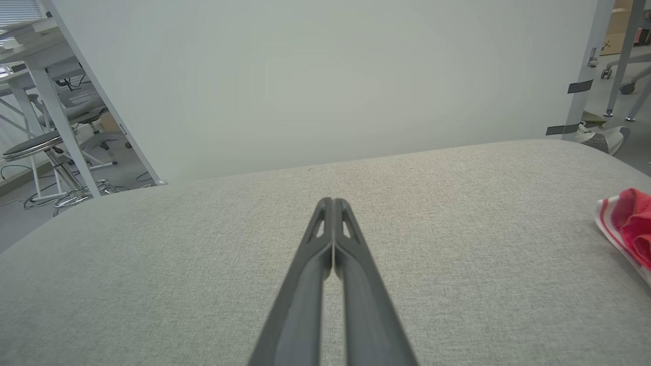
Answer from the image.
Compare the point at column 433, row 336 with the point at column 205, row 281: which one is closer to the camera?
point at column 433, row 336
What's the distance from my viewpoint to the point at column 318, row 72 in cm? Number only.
56.2
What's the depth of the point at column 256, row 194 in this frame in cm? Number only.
39.4
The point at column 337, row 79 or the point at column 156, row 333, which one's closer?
point at column 156, row 333
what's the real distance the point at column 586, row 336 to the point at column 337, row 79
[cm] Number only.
54.8
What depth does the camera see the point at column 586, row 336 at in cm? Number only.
15.7
